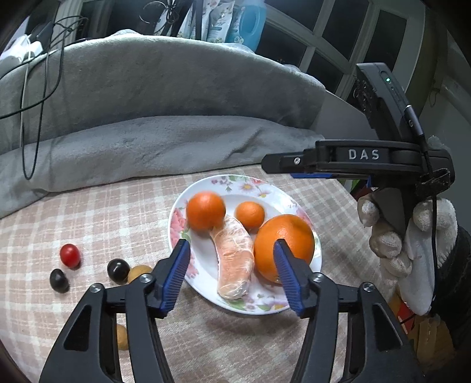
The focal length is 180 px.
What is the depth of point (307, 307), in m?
0.06
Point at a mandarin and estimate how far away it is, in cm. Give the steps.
Location: (206, 206)
Opposite edges: (186, 215), (224, 206)
Size in the image = √((224 − 186)² + (215 − 206)²) = 39 px
Actual size ≈ 4.1 cm
Distance from the camera = focal length × actual size / size in the image = 180 × 4.1 / 39 = 18.9 cm
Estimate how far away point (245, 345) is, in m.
0.13
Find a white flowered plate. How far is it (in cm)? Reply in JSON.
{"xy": [265, 297], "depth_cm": 15.2}
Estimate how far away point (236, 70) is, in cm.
24.7
